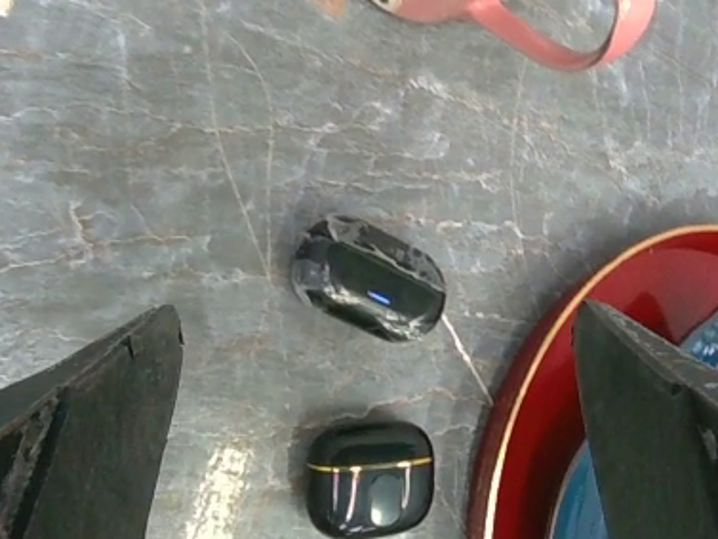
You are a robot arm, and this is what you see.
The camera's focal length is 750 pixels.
Q: please estimate depth for the squarer charging case at <370, 477>
(a) 28.7 cm
(b) 49.3 cm
A: a
Q: Please identify which of the spot at pixel <696, 136> and the oval charging case at <368, 279> is nearest the camera.
(a) the oval charging case at <368, 279>
(b) the spot at pixel <696, 136>
A: a
Q: Where along the depth axis is the red plate at <528, 400>, counting from the camera?
(a) 33.6 cm
(b) 53.4 cm
A: a
Q: Please report the distance between the lens and the spot at pixel <400, 528>.
(a) 29.5 cm
(b) 16.9 cm
A: a
